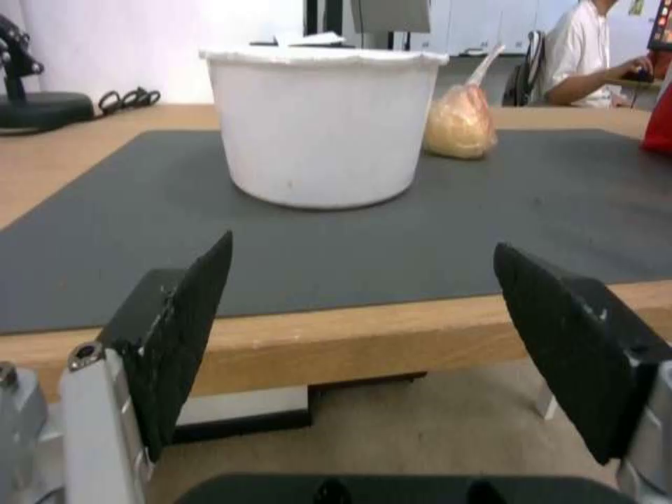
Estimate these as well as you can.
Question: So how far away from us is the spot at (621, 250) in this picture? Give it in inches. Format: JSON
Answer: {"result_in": 10.5}

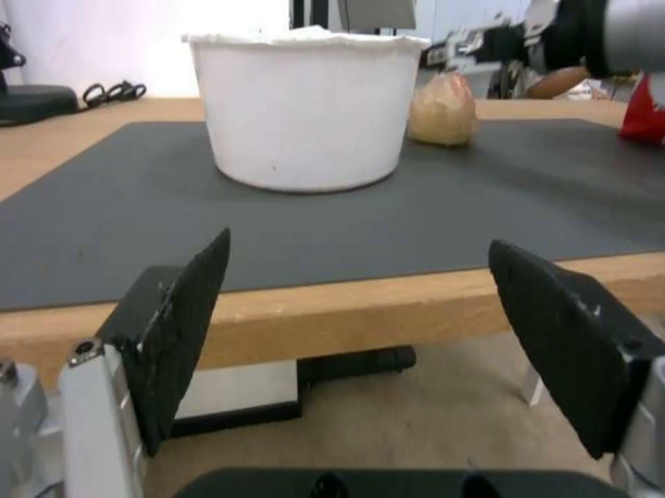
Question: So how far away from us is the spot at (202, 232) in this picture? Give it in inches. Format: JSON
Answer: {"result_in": 9.3}

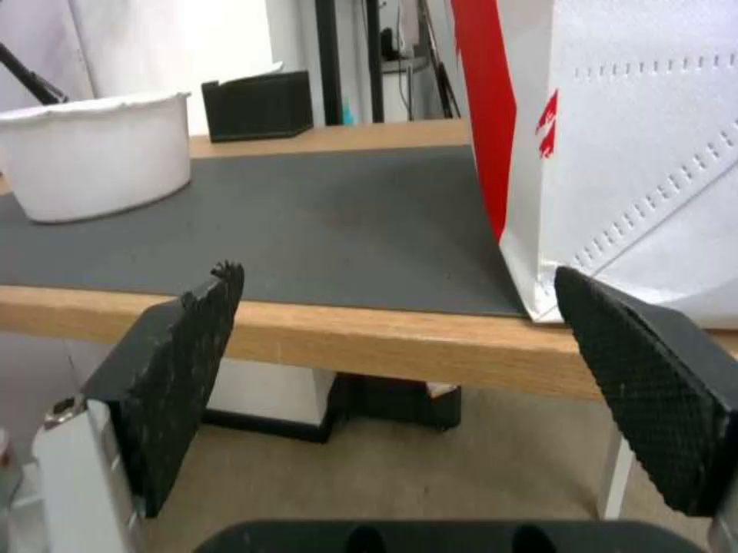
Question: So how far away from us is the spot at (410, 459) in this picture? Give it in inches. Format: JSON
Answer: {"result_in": 45.0}

